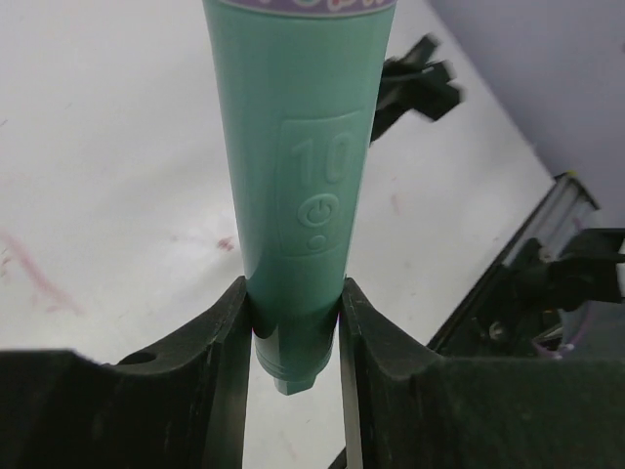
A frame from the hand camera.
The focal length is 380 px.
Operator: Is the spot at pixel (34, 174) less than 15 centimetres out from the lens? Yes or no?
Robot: No
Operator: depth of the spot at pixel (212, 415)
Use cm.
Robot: About 8.1 centimetres
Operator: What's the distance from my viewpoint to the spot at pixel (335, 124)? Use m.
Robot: About 0.077 metres
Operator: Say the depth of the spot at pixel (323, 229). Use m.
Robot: About 0.097 metres
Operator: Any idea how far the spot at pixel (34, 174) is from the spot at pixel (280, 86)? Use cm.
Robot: About 35.1 centimetres
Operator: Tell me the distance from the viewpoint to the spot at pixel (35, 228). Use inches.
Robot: About 12.5 inches
